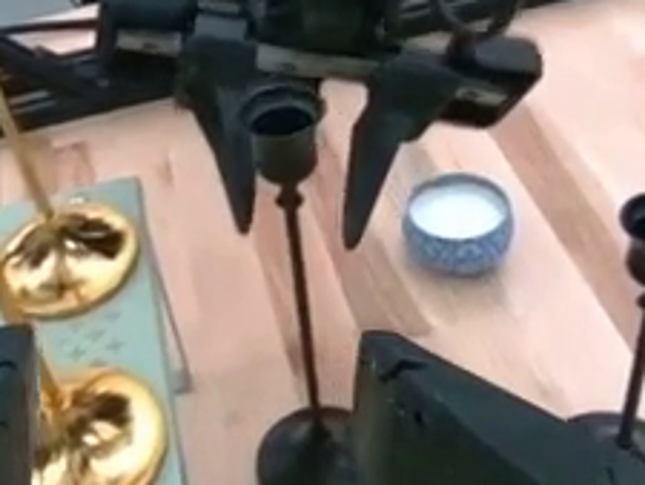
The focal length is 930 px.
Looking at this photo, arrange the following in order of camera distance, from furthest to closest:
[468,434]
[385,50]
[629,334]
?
1. [629,334]
2. [385,50]
3. [468,434]

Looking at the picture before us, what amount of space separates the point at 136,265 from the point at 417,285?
22.9 cm

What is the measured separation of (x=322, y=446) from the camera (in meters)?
0.50

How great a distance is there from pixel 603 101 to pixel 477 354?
0.24m

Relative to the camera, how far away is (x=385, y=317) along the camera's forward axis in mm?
565

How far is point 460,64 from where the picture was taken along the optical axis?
0.42 meters

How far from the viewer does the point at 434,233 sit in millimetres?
566

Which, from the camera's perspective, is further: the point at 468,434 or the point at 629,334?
the point at 629,334

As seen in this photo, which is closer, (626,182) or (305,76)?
(305,76)

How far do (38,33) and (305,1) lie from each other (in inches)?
20.53

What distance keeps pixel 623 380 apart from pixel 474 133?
0.22 meters

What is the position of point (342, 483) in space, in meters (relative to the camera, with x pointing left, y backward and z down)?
(-0.007, -0.485, 0.121)

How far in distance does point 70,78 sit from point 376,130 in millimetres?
393

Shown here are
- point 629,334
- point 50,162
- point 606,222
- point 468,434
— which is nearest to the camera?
point 468,434

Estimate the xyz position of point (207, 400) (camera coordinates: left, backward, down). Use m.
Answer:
(0.067, -0.530, 0.090)

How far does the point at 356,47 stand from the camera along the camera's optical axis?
1.331 feet

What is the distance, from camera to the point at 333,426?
1.668ft

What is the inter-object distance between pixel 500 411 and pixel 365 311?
0.48m

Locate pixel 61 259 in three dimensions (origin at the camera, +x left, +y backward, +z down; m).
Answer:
(0.112, -0.387, 0.008)

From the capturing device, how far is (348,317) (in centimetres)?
56.7

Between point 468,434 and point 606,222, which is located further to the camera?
point 606,222

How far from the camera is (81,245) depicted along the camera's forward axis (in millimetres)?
391

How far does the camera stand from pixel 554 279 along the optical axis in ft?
1.90
